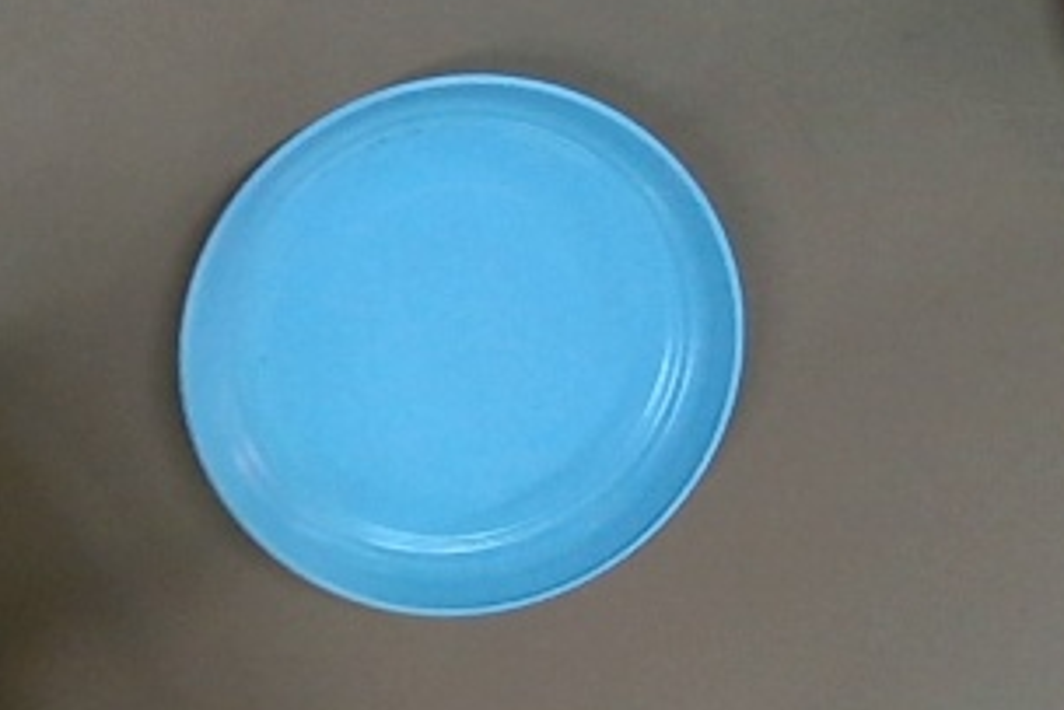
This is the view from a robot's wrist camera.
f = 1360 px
Is the breadth of the blue plate smaller than 380 millimeters?

yes

